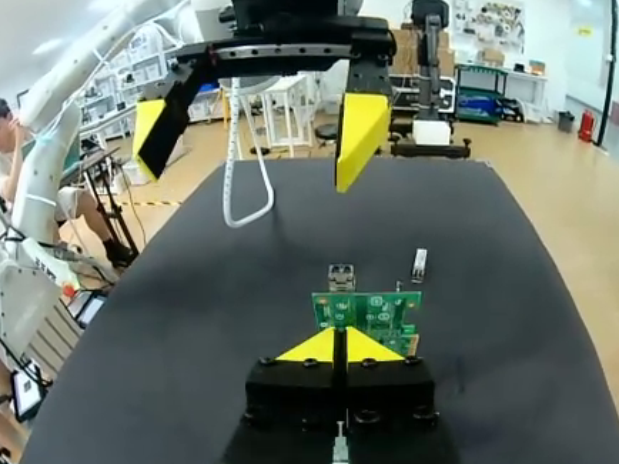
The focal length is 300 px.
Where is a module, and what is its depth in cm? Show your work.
Pixel: (378, 316)
Edges: (317, 323), (407, 323)
Size in the image = 407 - 317 = 90 px
Physical size ≈ 5.7 cm
Depth = focal length × physical size / size in the image = 300 × 5.7 / 90 = 19.0 cm
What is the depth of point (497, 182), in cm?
57.8
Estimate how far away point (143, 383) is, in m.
0.24
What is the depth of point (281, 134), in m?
2.89
